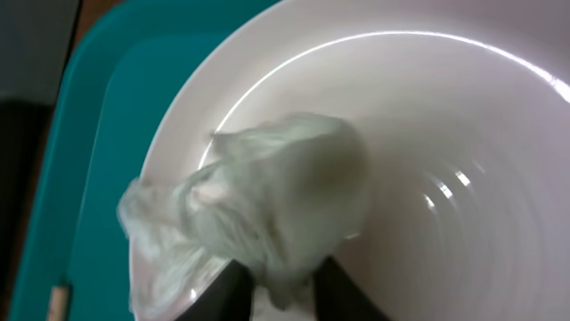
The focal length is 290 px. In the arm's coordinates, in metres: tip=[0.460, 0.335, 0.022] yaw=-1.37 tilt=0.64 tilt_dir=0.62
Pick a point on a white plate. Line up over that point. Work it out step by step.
White plate: at (420, 69)
Going straight down, the gripper lands at: (281, 265)
Gap right in the picture ≈ 0.047 m
Gap up in the picture ≈ 0.067 m
Picture right, in the arm's axes = (cos(yaw), sin(yaw)) = (cos(-1.37), sin(-1.37)) = (0.199, -0.980)
Picture up, in the arm's axes = (-sin(yaw), cos(yaw)) = (0.980, 0.199)
Move = gap right × picture right + gap up × picture up = 0.047 × (0.199, -0.980) + 0.067 × (0.980, 0.199) = (0.075, -0.033) m
New position = tip + move = (0.460, 0.335) + (0.075, -0.033) = (0.535, 0.302) m
Length of the move = √(0.075² + (-0.033)²) = 0.082 m
Lined up before the move (within 0.02 m)? 0.082 ≥ 0.02, so no
